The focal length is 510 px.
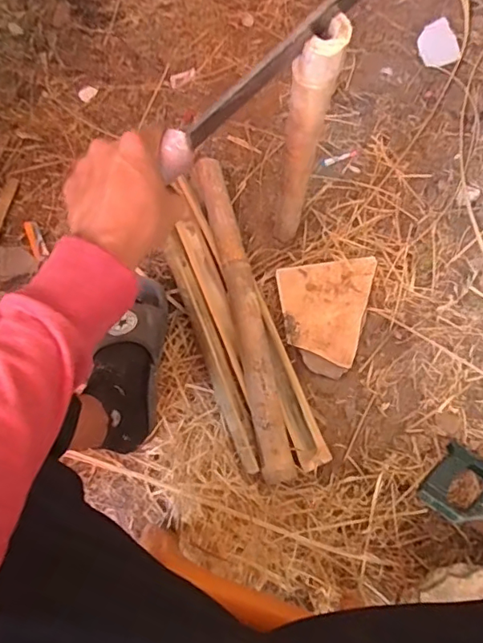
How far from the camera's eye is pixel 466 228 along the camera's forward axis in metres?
0.794

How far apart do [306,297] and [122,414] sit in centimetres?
30.6

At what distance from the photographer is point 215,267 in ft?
2.585

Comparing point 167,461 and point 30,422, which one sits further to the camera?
point 167,461

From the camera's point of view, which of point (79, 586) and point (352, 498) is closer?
point (79, 586)

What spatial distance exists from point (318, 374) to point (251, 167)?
0.360 meters

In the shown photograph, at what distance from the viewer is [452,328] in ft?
2.443

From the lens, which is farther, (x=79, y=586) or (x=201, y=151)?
(x=201, y=151)

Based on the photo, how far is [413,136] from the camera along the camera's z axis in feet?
2.778

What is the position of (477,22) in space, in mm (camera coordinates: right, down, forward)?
(408, -516, 886)

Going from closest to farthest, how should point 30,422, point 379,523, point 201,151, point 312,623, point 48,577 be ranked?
point 30,422
point 48,577
point 312,623
point 379,523
point 201,151

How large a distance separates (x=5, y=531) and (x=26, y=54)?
0.878m

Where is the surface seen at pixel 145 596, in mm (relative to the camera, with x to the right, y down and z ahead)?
(-74, 214, 397)

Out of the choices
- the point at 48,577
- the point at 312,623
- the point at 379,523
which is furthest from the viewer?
the point at 379,523

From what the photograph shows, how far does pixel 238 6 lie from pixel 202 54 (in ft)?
0.386

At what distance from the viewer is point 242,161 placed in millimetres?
855

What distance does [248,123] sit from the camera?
2.888 ft

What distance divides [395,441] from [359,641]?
13.02 inches

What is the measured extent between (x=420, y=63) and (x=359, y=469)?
0.691 m

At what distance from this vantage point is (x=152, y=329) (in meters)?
0.730

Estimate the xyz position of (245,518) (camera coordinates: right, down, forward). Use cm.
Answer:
(0.6, 24.7, 64.3)

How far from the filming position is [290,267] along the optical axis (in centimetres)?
76.6

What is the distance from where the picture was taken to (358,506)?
2.322ft
